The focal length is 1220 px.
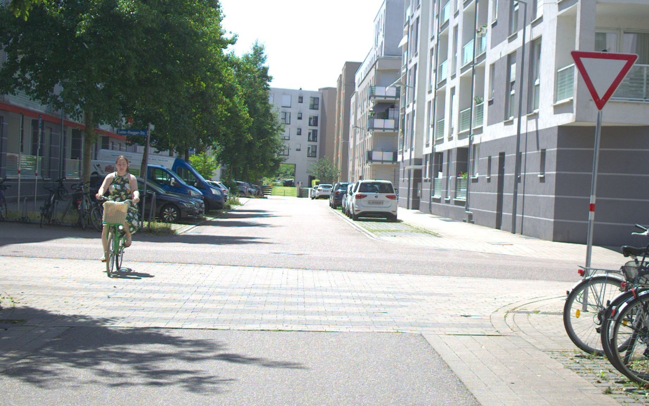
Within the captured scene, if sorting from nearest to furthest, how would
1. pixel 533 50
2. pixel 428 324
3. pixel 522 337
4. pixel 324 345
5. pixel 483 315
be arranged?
pixel 324 345 → pixel 522 337 → pixel 428 324 → pixel 483 315 → pixel 533 50

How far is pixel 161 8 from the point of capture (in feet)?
107

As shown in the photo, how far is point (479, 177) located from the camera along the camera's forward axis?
48.6m

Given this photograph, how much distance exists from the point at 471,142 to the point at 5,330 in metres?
41.0

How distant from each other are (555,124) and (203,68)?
33.1 ft

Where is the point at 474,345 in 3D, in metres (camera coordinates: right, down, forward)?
(1.43, 1.35, 11.59)

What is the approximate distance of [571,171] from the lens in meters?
32.7

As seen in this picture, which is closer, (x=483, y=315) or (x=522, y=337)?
(x=522, y=337)

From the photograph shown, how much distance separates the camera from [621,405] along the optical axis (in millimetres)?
8532

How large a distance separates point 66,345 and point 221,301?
435 centimetres

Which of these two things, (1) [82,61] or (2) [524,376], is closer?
(2) [524,376]

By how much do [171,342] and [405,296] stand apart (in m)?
5.97

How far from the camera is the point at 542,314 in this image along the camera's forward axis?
14888 millimetres

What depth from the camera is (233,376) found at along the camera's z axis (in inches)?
372

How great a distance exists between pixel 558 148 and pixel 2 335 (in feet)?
80.0

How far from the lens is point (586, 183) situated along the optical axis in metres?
32.4

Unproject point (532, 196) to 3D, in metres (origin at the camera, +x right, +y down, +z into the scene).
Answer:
(6.42, -0.20, 37.53)

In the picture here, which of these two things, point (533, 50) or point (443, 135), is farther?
point (443, 135)

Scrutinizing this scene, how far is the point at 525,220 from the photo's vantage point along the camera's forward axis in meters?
37.5

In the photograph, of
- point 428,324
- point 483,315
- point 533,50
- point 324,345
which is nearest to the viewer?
point 324,345

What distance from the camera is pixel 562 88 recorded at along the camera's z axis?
33687 mm

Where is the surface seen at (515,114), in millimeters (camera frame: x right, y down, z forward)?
(6491, -2991, 41355)

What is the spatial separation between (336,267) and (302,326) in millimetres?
8076
